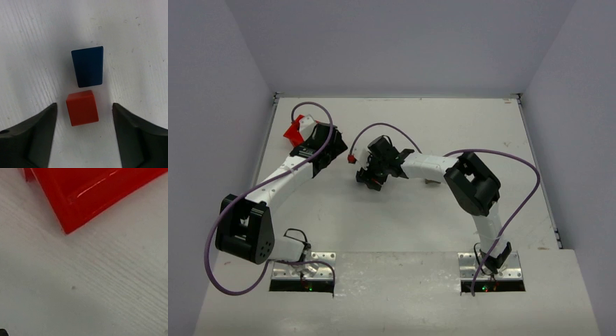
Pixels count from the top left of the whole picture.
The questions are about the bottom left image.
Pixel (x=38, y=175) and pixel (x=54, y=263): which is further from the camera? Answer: pixel (x=54, y=263)
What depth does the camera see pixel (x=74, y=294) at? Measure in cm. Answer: around 26.4 centimeters
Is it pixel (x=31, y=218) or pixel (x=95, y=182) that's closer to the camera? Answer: pixel (x=95, y=182)
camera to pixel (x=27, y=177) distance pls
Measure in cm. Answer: around 25.2 centimeters
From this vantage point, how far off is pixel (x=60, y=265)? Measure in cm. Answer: around 26.5 centimeters
